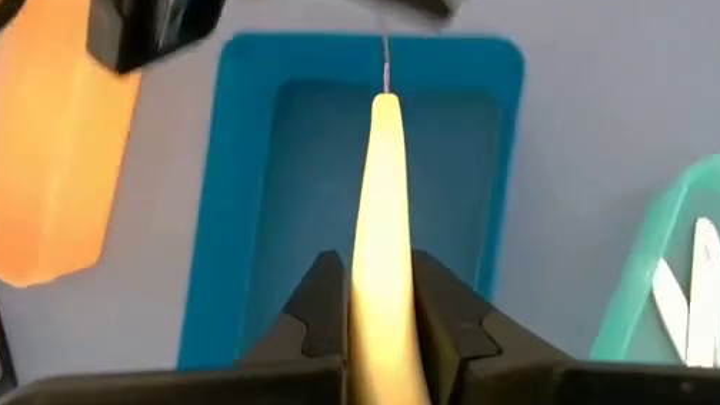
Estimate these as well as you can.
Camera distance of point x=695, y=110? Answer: 29.0 centimetres
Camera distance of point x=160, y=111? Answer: 39.0 centimetres
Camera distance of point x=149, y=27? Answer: 15.7 centimetres
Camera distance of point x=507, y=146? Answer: 28.5 centimetres
